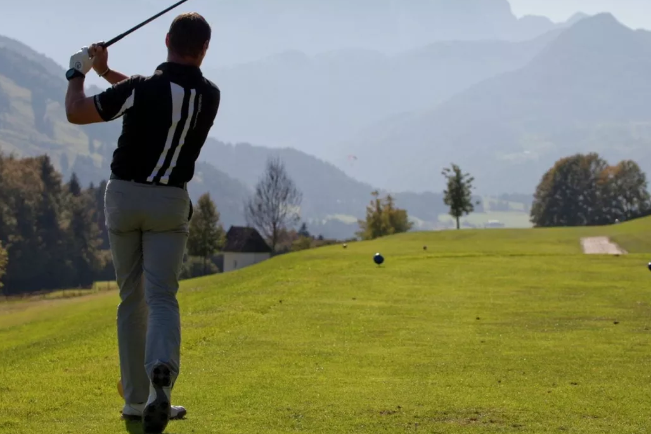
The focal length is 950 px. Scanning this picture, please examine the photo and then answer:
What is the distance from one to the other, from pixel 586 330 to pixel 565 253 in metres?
26.3

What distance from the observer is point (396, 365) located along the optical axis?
11.1 metres

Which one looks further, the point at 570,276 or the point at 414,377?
the point at 570,276

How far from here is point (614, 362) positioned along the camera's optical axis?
11.3 meters

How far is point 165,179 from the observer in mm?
8220

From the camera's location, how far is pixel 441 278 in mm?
23573

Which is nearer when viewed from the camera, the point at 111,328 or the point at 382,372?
the point at 382,372

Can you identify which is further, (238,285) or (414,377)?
(238,285)

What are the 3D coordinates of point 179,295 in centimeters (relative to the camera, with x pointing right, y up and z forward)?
(-431, -233, 2815)

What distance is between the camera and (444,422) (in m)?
8.24

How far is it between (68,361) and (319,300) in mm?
6783

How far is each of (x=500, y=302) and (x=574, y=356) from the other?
645 centimetres

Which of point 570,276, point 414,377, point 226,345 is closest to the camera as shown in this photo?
point 414,377

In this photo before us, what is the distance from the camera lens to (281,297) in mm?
18576

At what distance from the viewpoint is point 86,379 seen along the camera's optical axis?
1017 centimetres

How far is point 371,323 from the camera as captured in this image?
14.7 meters

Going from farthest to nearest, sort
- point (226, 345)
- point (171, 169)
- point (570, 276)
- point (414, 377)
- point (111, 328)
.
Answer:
point (570, 276) → point (111, 328) → point (226, 345) → point (414, 377) → point (171, 169)

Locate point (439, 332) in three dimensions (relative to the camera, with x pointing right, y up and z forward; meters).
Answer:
(1.65, -1.66, 13.84)

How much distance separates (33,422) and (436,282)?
15.3 metres

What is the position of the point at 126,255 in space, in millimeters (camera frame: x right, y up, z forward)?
(-1782, -343, 8514)

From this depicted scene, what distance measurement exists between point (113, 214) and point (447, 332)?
22.3ft

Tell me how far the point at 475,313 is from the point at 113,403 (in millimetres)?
8677

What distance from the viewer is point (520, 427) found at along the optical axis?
803 centimetres
